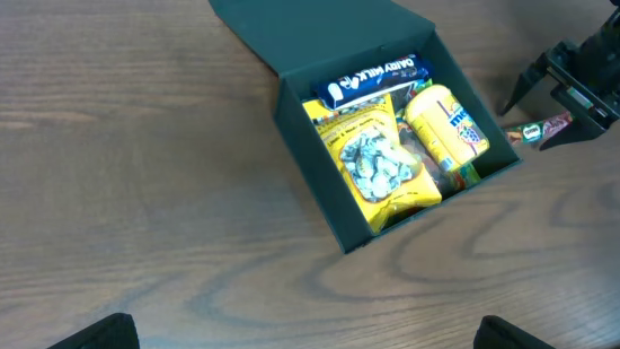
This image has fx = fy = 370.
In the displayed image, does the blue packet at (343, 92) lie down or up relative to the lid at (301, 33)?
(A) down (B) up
(A)
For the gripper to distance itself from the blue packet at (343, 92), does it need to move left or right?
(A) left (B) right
(A)
